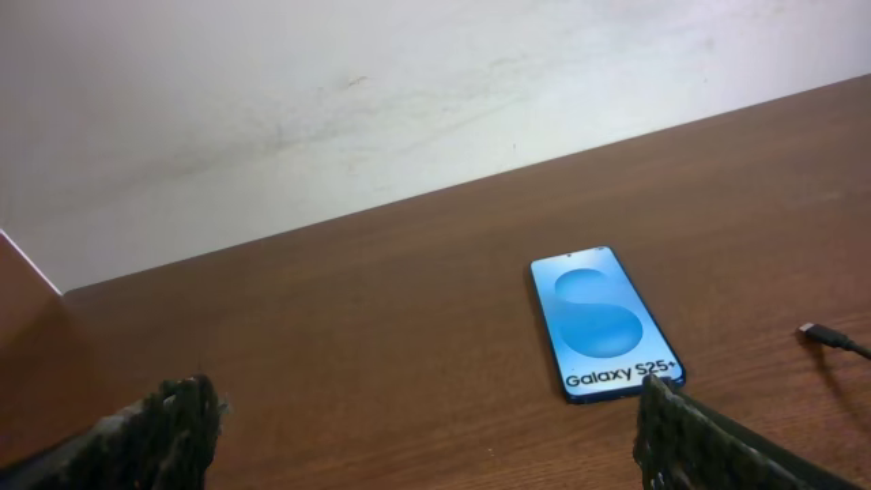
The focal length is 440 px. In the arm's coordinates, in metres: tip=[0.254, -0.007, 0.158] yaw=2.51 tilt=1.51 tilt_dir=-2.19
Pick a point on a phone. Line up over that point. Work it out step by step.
Phone: at (613, 349)
Going straight down, the gripper lands: below the image
Error right in the image ≈ 0.082 m
Error up in the image ≈ 0.162 m
Image right, in the arm's axes = (cos(yaw), sin(yaw)) = (cos(2.51), sin(2.51)) = (-0.807, 0.590)
Image up, in the arm's axes = (-sin(yaw), cos(yaw)) = (-0.590, -0.807)
Move = error right · image right + error up · image up = 0.082 · (-0.807, 0.590) + 0.162 · (-0.590, -0.807) = (-0.162, -0.082) m
New position = tip + move = (0.254, -0.007) + (-0.162, -0.082) = (0.092, -0.089) m
Length of the move = √((-0.162)² + (-0.082)²) = 0.182 m
Already lined up (within 0.02 m)? 0.182 ≥ 0.02, so no
